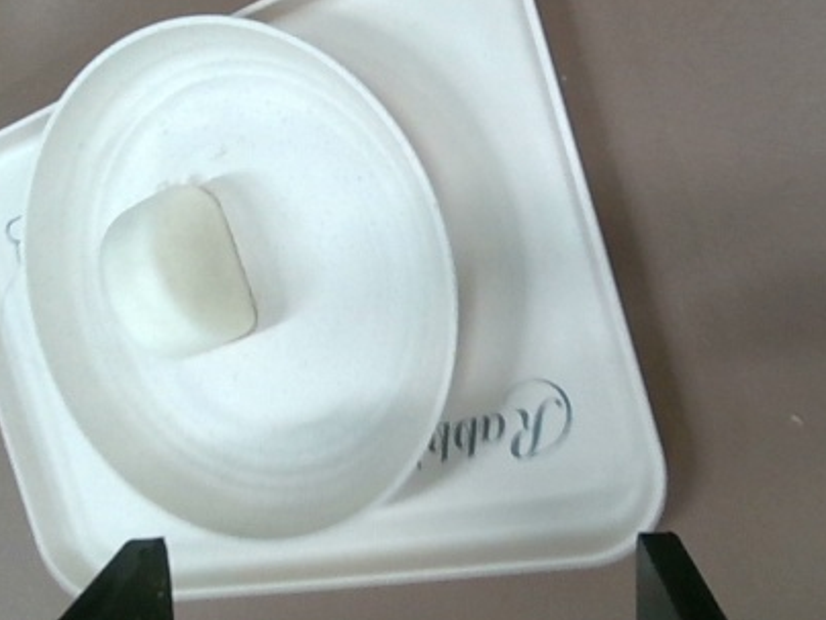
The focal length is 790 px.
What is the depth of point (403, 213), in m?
0.283
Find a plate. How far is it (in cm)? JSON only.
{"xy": [272, 432], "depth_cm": 32.4}
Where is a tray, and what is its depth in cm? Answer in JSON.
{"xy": [540, 473], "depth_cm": 28.0}
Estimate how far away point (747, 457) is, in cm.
25.4
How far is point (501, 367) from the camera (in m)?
0.280
